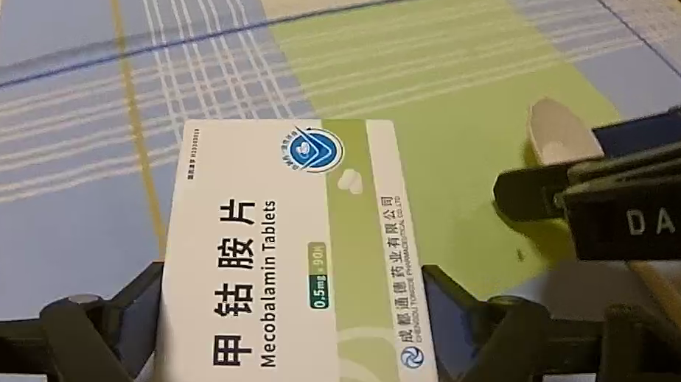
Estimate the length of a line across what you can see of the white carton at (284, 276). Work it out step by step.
Physical span ~ 6.9 cm
Endpoints: (163, 274), (421, 280)
Apparent span = sqrt((421 - 163)**2 + (280 - 274)**2) = 258 px
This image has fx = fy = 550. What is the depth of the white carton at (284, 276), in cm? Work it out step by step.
Depth = focal length * physical span / apparent span = 550 * 6.9 / 258 = 14.7 cm
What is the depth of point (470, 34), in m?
0.29
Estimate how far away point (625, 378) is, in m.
0.06
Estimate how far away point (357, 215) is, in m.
0.15
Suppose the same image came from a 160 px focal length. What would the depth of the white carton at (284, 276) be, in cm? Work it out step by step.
Depth = focal length * physical span / apparent span = 160 * 6.9 / 258 = 4.3 cm
